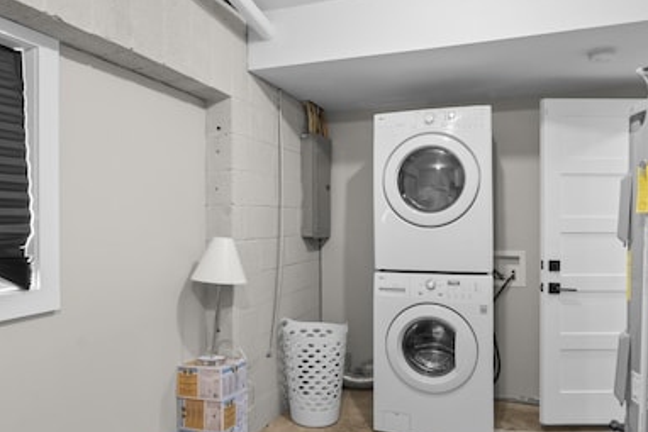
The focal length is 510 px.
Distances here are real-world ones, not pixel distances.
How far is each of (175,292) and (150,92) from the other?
3.24 ft

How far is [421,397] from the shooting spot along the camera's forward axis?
9.63ft

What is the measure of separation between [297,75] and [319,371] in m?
1.78

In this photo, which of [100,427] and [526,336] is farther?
[526,336]

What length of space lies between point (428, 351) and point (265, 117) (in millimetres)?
1737

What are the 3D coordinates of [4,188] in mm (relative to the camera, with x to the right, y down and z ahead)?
(-1104, -93, 1701)

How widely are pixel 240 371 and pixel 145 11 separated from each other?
1754 mm

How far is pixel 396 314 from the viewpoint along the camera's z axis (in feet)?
9.83

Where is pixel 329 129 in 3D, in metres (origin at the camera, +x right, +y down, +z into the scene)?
(0.04, -0.68, 4.04)

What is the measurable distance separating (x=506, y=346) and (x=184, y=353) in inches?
89.2

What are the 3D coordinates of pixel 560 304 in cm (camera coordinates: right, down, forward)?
(142, 53, 317)

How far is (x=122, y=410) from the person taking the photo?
7.12 ft

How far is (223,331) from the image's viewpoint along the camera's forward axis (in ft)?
9.10

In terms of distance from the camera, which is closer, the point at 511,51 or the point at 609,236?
the point at 511,51

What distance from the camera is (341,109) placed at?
397cm

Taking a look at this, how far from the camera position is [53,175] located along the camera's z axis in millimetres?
1822

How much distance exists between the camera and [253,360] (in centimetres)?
292

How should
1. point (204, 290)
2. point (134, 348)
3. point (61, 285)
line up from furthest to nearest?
point (204, 290), point (134, 348), point (61, 285)

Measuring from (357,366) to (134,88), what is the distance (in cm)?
265

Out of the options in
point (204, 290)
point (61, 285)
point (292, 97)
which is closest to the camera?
point (61, 285)

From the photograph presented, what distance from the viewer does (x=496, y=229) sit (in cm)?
367

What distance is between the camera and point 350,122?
4.00 meters

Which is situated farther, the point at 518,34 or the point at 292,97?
the point at 292,97
